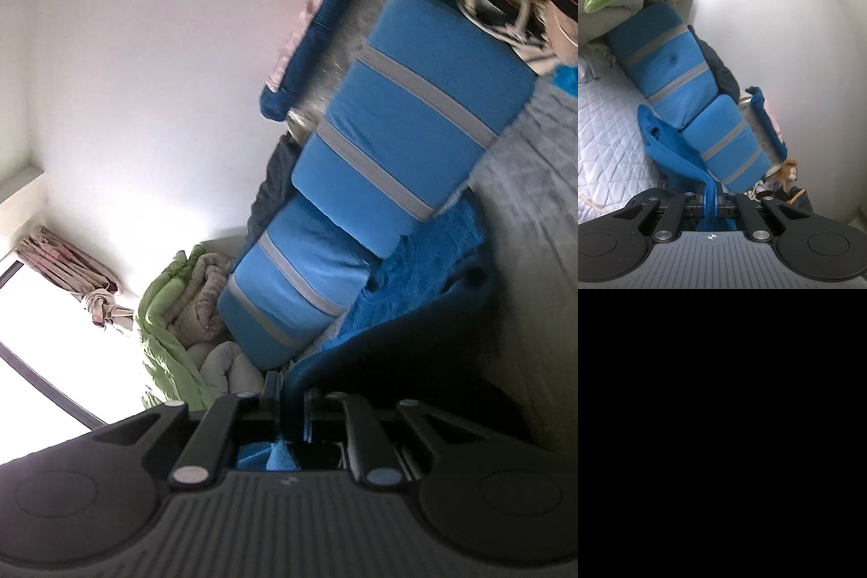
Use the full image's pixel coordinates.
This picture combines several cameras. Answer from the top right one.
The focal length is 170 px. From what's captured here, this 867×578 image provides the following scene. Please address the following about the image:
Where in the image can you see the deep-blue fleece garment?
[673,151]

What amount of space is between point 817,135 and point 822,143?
0.460 feet

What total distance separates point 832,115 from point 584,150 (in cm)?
176.0

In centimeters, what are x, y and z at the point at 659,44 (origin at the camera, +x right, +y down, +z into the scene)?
(-24.4, -39.8, 53.4)

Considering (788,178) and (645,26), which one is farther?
(788,178)

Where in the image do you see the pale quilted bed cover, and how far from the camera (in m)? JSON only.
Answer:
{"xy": [591, 124], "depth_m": 0.272}

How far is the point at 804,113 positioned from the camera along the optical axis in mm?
1282

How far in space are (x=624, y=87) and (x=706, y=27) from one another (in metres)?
0.69

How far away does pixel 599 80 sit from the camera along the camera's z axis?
36.7cm

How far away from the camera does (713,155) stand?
0.85m

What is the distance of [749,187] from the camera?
3.393 feet

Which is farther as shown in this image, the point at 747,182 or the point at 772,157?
the point at 772,157

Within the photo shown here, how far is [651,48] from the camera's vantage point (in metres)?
0.52

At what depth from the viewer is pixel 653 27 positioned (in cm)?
48.9

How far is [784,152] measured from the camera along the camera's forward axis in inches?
43.62

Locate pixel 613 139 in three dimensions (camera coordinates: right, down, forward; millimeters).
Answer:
(-255, -13, 326)

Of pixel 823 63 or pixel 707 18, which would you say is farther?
pixel 823 63

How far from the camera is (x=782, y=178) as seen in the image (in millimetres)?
1320

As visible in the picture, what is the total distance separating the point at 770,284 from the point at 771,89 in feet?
4.07
